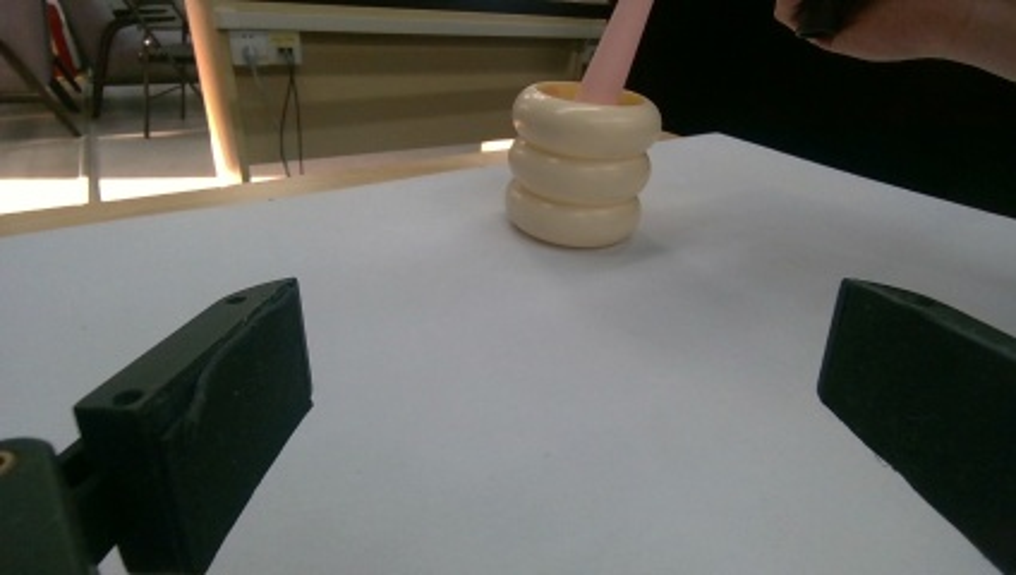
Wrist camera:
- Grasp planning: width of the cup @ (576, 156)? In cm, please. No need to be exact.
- 10 centimetres
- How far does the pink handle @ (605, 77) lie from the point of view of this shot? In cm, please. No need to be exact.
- 35 centimetres
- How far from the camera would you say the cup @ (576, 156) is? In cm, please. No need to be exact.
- 34 centimetres
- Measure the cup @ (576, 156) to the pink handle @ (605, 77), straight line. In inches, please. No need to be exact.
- 2 inches
